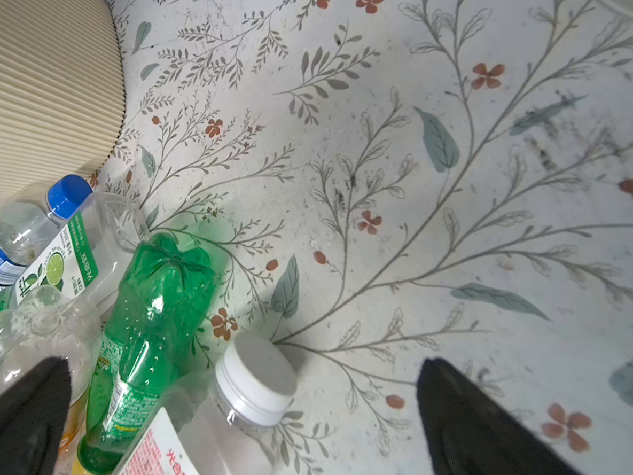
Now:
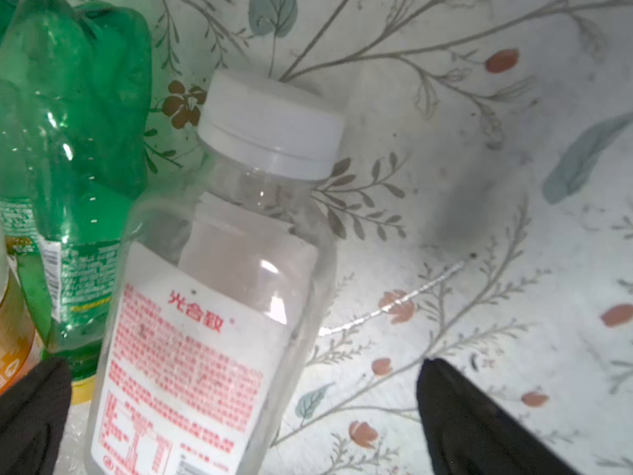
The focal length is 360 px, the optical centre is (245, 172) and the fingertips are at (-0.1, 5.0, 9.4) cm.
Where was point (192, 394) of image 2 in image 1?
out of view
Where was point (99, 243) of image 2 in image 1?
[145, 394]
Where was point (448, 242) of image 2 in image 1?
out of view
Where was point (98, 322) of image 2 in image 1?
[124, 441]
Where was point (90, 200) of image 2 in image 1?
[150, 369]
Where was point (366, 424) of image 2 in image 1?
out of view
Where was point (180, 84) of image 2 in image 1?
[225, 311]
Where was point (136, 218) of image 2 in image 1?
[168, 394]
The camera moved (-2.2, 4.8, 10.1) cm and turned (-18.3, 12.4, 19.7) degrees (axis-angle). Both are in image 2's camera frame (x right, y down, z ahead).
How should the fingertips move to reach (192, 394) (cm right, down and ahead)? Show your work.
Same point in image 1: out of view, so can't triangulate
Depth by eye ~ 10.6 cm
Right of the camera ~ -1.5 cm
Down from the camera ~ 6.1 cm
Offset = (right, down, depth) - fingertips = (-1.5, 6.1, 10.6) - (-0.1, 5.0, 9.4) = (-1.4, 1.1, 1.2) cm
Between the fingers? maybe
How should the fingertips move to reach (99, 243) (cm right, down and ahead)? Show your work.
Same point in image 1: (145, 394)
Lens distortion: small, but non-square pixels can throw off triangulation
Depth by eye ~ 11.9 cm
Right of the camera = (x - centre x) * depth / focal length = (99 - 245) * 11.9 / 360 = -4.8 cm
Down from the camera = (y - centre y) * depth / focal length = (243 - 172) * 11.9 / 360 = 2.3 cm
Offset = (right, down, depth) - fingertips = (-4.8, 2.3, 11.9) - (-0.1, 5.0, 9.4) = (-4.7, -2.7, 2.5) cm
Between the fingers? no
